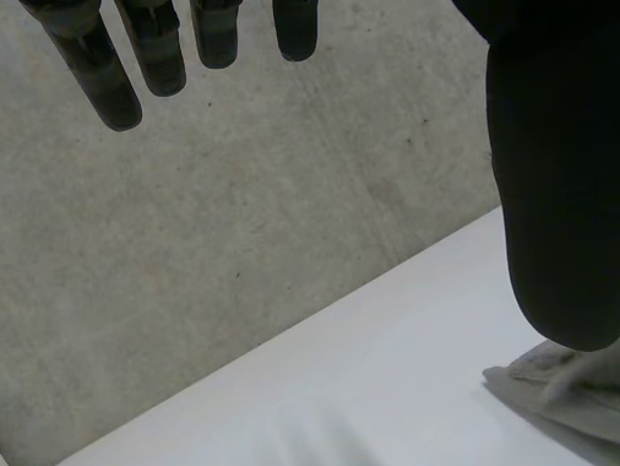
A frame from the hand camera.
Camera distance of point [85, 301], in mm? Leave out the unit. 606
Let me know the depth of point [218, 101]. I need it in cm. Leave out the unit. 63.7
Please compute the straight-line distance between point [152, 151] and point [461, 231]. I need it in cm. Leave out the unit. 44.7
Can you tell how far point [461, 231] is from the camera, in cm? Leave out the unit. 71.0
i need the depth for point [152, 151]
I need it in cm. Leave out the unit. 62.0
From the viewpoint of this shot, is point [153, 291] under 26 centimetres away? nope
